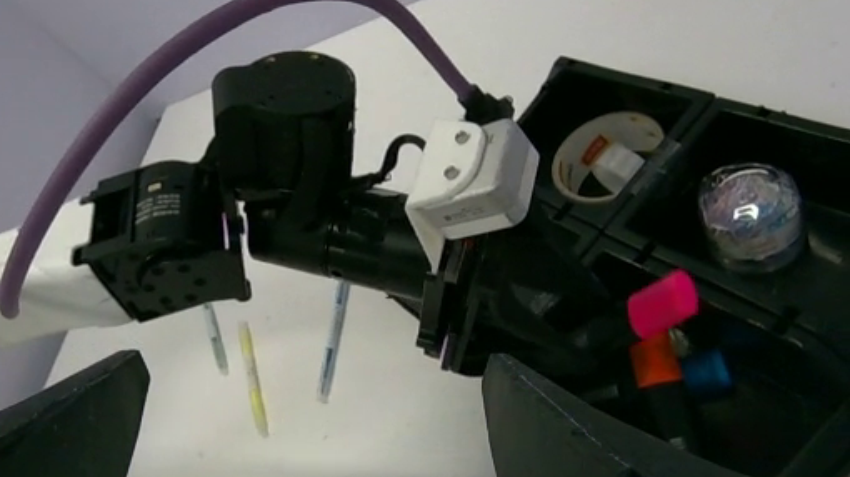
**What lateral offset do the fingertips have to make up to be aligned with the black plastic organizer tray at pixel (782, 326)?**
0.241 meters to the right.

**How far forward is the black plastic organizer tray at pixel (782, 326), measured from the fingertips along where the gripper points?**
About 0.124 meters.

